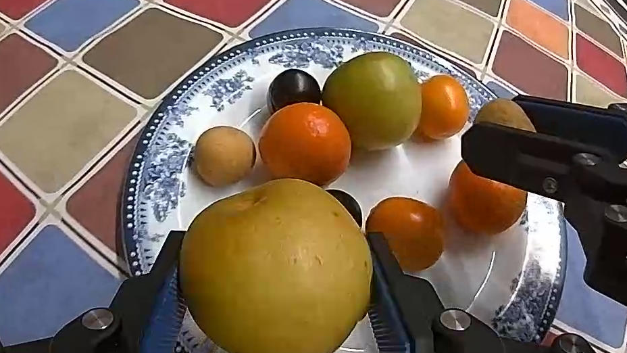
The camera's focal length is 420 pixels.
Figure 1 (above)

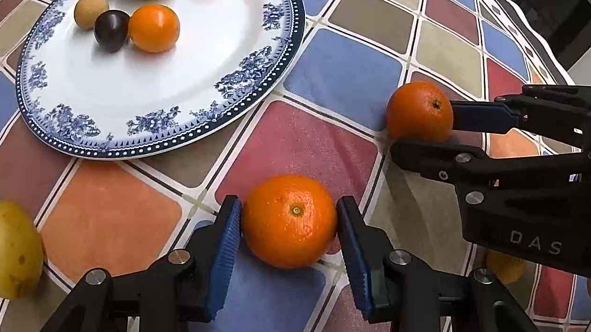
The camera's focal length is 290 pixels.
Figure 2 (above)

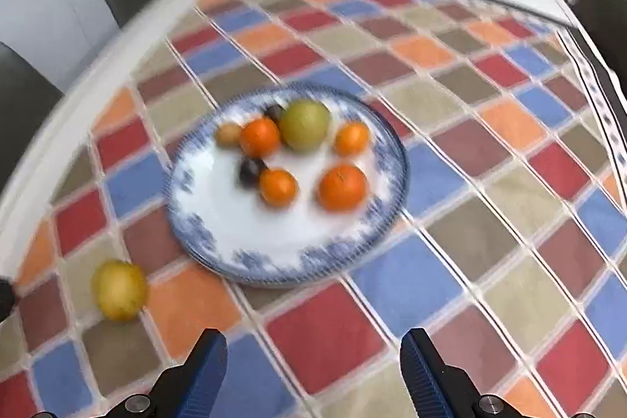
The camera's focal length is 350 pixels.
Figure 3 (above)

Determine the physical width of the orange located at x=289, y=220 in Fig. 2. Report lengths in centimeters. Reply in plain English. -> The physical width of the orange located at x=289, y=220 in Fig. 2 comes out to 3.7 centimeters.
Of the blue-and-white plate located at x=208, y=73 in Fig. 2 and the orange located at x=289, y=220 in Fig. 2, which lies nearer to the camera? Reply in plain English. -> Comparing the blue-and-white plate located at x=208, y=73 in Fig. 2 with the orange located at x=289, y=220 in Fig. 2, the nearer to the camera is the orange.
